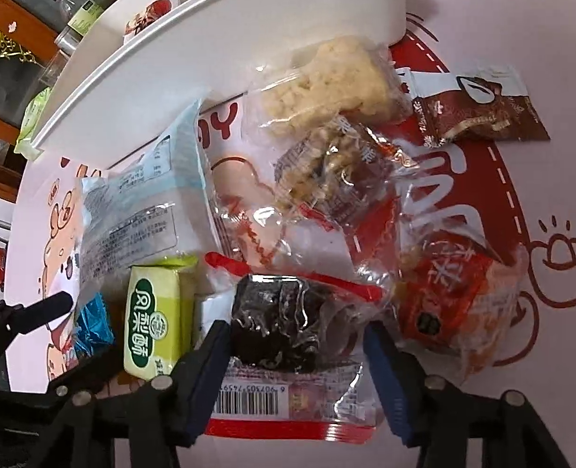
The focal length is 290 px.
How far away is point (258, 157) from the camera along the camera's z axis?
168mm

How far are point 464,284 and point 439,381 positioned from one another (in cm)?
3.3

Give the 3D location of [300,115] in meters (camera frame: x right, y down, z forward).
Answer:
(0.006, -0.059, 0.134)

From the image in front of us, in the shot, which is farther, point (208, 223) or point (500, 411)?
point (208, 223)

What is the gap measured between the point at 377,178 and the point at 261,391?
0.359ft

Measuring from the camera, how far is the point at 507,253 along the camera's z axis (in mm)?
104

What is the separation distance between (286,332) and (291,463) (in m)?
0.077

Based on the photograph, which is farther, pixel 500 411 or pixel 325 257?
pixel 325 257

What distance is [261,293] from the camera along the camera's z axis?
115 millimetres

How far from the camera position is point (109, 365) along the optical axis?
0.407ft

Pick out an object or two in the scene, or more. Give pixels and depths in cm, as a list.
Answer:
- green pineapple cake pack [155, 323]: 12.0 cm

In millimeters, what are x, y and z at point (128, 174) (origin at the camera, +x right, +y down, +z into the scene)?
(-101, -39, 161)

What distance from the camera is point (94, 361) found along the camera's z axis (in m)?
0.118

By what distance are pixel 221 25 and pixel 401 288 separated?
0.158m

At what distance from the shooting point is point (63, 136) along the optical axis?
0.167 meters

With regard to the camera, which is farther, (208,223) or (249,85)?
(249,85)

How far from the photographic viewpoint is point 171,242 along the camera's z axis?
140 millimetres

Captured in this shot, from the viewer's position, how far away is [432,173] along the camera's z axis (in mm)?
127
